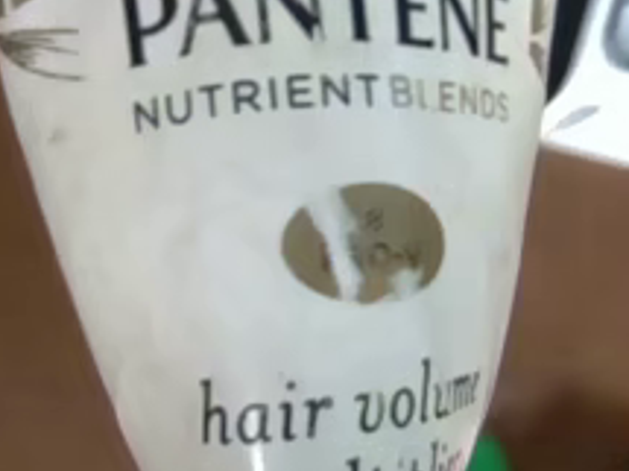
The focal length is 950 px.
Question: What distance is there between the surface at (334, 174) and the surface at (92, 405)? Measure in inches. No need to be exact. Reply in plain English.
Answer: A string stretched from the surface at (334, 174) to the surface at (92, 405) would measure 15 in.

Question: Guess how far the surface at (381, 355) is from the lens. Measure in inches. No need to be exact. Reply in plain English.
Answer: The distance between the lens and the surface at (381, 355) is 3 in.

Question: What's the range from the camera to the surface at (273, 267)? Measure in inches. No need to be exact. Reply in plain English.
Answer: The estimated depth of the surface at (273, 267) from the camera is 3 in.

Question: i need the depth for the surface at (92, 405)
Measure in inches. No need to be exact. Reply in plain English.
Answer: Seen from the camera, the surface at (92, 405) lies at a depth of 17 in.

